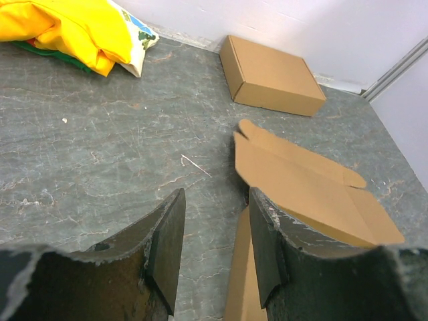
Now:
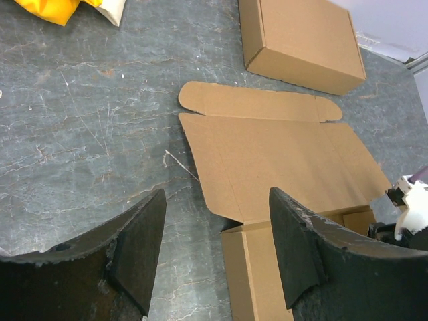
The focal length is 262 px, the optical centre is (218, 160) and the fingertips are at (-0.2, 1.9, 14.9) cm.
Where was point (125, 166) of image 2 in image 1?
[154, 165]
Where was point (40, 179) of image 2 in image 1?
[95, 173]
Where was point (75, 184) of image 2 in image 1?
[120, 177]
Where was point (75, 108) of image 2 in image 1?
[115, 128]
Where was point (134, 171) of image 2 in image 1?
[160, 168]
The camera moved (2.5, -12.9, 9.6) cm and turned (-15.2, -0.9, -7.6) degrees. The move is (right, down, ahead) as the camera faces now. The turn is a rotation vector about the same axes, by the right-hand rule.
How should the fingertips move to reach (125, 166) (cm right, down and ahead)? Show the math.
In image 1: (154, 165)
Lens distortion: small
With the camera's turn undone = (154, 165) rotated by (15.2, 0.9, 7.6) degrees = (161, 86)
Shift in y = 86 - 166 = -80 px
Pixels from centre = 86 - 160 = -74 px
Depth = (focal length × move down - pixels from centre × move ahead) / shift = (262 × (-12.9) - (-74) × 9.6) / (-80) = (-3379.8 - (-710.4)) / (-80) = -2669.4 / (-80) = 33.4 cm
Right of the camera = (x - centre x) × depth / focal length = (125 - 218) × 33.4 / 262 = -11.9 cm
Down from the camera = (y - centre y) × depth / focal length = (166 - 160) × 33.4 / 262 = 0.8 cm
Offset = (right, down, depth) - fingertips = (-11.9, 0.8, 33.4) - (-0.2, 1.9, 14.9) = (-11.7, -1.1, 18.5) cm
Is that point where the fingertips would close? no
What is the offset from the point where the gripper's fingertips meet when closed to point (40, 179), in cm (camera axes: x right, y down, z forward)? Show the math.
In image 1: (95, 173)
Lens distortion: small
With the camera's turn undone = (95, 173) rotated by (15.2, 0.9, 7.6) degrees = (100, 86)
Shift in y = 86 - 179 = -93 px
Pixels from centre = 86 - 160 = -74 px
Depth = (focal length × move down - pixels from centre × move ahead) / shift = (262 × (-12.9) - (-74) × 9.6) / (-93) = (-3379.8 - (-710.4)) / (-93) = -2669.4 / (-93) = 28.7 cm
Right of the camera ≈ -19.7 cm
Down from the camera ≈ 2.2 cm
Offset = (right, down, depth) - fingertips = (-19.7, 2.2, 28.7) - (-0.2, 1.9, 14.9) = (-19.5, 0.3, 13.8) cm
Is that point where the fingertips would close? no
